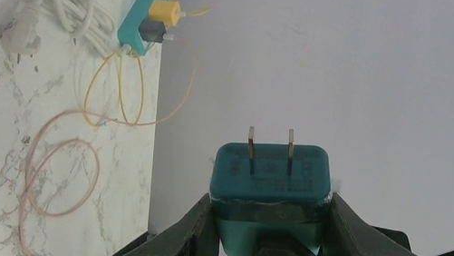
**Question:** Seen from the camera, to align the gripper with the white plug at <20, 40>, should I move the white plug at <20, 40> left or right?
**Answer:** Right

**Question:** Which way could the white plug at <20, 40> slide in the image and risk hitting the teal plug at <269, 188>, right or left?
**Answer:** Right

